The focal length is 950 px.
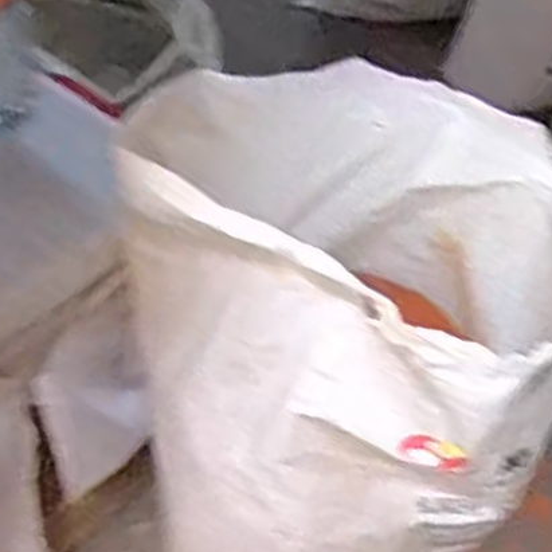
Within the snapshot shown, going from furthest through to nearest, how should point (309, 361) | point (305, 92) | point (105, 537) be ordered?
1. point (105, 537)
2. point (305, 92)
3. point (309, 361)

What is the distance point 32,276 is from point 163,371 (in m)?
0.15

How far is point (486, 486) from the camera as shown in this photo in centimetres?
79.4

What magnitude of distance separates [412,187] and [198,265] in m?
0.20

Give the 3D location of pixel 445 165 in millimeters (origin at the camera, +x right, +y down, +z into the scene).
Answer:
(149, -96, 832)

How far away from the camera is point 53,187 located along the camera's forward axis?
0.89m

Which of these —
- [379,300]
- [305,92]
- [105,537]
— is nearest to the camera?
[379,300]

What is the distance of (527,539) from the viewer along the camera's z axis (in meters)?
1.18

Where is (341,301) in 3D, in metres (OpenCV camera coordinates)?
(0.049, 0.019, 0.710)

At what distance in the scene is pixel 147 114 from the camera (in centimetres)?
80.2

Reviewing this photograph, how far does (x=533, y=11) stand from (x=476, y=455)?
1208 millimetres

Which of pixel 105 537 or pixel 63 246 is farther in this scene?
pixel 105 537

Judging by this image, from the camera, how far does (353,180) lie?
0.85 meters

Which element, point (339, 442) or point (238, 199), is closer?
point (339, 442)

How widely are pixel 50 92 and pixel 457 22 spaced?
3.416 feet

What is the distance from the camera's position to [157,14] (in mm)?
1721

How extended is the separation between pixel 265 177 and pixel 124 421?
346 mm

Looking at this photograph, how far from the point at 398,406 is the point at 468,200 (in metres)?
0.22

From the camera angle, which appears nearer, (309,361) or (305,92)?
(309,361)

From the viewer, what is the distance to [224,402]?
840 mm

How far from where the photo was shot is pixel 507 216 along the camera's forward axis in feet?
2.72

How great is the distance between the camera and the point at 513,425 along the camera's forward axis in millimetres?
697

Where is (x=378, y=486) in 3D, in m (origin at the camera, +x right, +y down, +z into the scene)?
(0.088, 0.181, 0.806)
